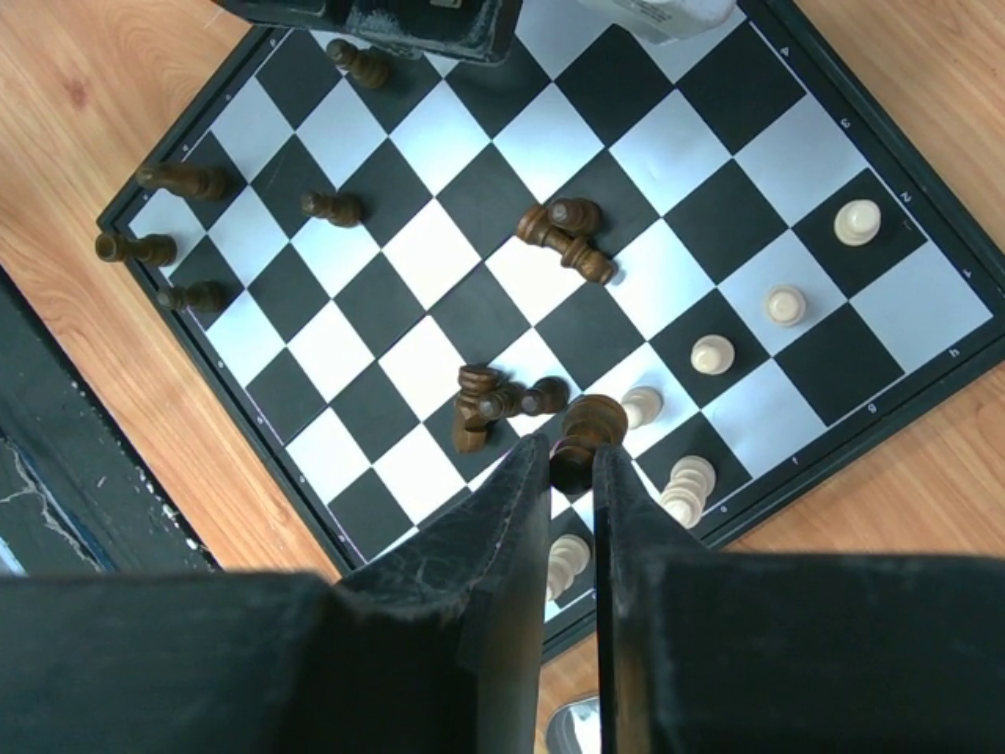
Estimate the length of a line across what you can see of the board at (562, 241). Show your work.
Actual size ≈ 31.3 cm
Endpoints: (261, 453), (832, 52)
Apparent size = √((832 − 261)² + (453 − 52)²) = 698 px
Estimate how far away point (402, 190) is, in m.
0.30
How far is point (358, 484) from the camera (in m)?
0.33
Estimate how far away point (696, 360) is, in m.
0.27
